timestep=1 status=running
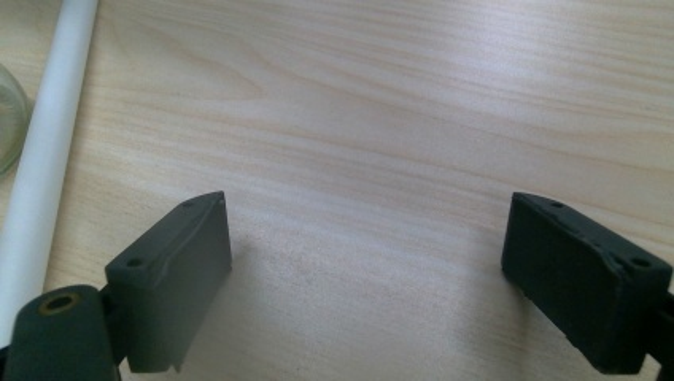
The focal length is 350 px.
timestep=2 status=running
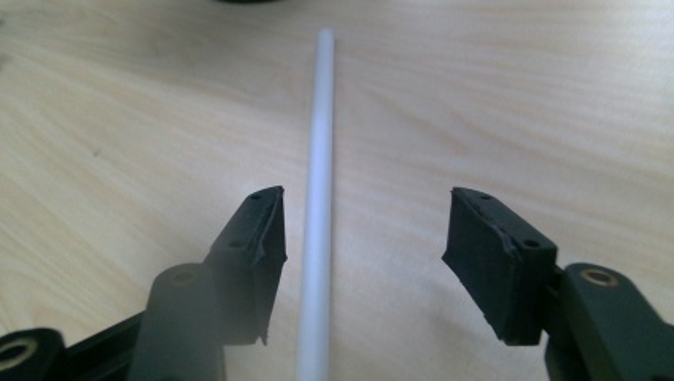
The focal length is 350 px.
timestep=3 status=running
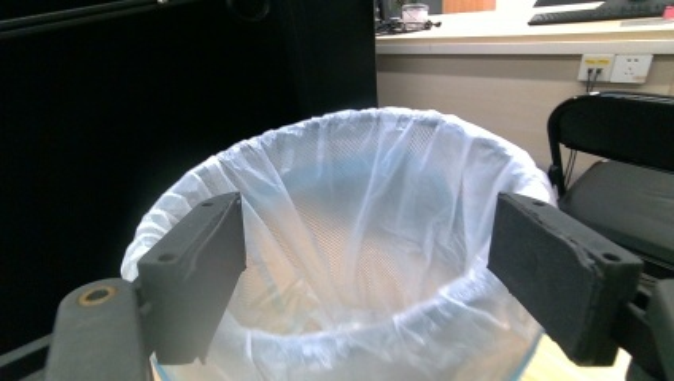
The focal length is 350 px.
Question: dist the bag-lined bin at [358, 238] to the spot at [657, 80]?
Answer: About 131.4 cm

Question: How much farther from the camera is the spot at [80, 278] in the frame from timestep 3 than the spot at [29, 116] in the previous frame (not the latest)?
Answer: 84.9 cm

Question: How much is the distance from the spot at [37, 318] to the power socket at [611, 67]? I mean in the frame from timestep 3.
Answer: About 199.9 cm

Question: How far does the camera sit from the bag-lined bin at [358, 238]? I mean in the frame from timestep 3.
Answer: About 33.7 cm

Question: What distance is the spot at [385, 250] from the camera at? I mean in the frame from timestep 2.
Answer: About 15.2 cm

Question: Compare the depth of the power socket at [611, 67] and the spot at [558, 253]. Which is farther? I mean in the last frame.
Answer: The power socket at [611, 67]

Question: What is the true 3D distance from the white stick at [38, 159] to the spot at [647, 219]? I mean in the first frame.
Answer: About 20.0 cm

